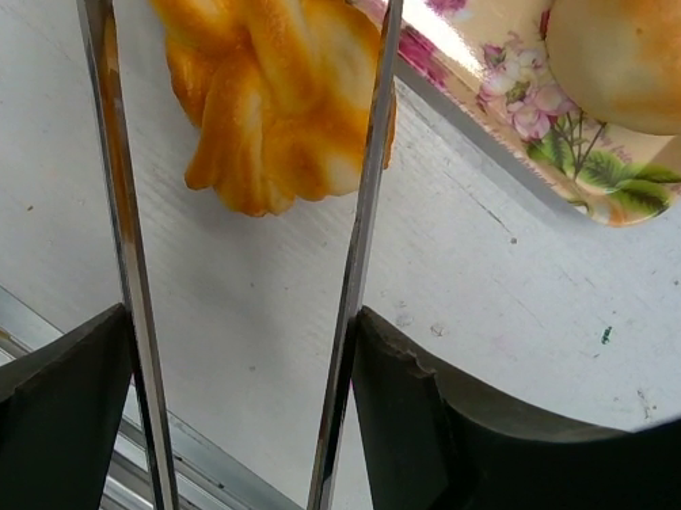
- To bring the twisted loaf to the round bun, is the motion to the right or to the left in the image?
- Right.
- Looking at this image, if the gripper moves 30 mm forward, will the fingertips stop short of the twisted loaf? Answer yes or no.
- Yes.
